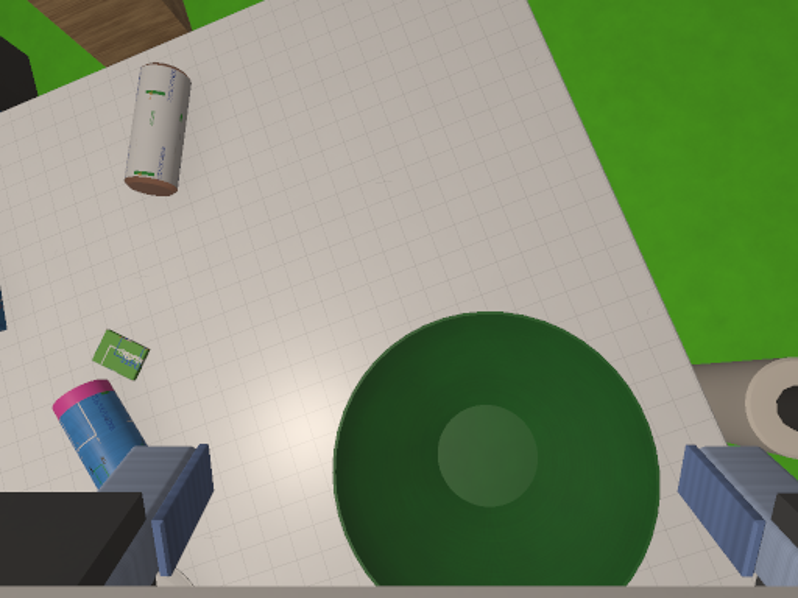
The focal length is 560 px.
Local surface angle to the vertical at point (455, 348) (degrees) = 37
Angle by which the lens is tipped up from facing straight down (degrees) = 11
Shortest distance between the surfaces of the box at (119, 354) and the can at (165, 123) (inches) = 6.1
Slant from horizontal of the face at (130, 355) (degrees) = 0
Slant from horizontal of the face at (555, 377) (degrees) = 50
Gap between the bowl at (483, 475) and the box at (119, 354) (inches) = 10.3
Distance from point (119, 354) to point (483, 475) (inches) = 15.9
